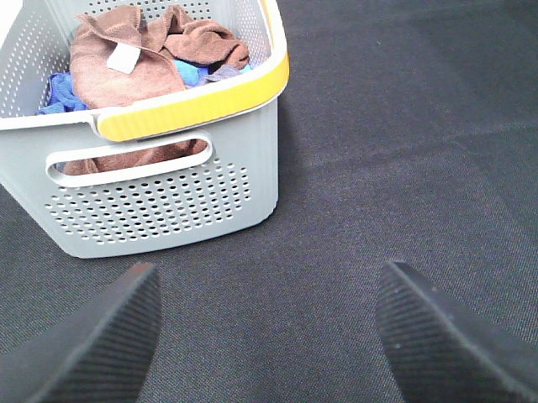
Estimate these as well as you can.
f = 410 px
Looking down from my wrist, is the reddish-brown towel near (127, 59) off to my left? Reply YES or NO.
YES
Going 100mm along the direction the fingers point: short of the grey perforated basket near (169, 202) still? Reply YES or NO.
YES
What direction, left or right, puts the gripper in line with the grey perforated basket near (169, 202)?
left
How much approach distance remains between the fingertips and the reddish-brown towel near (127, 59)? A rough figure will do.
about 38cm
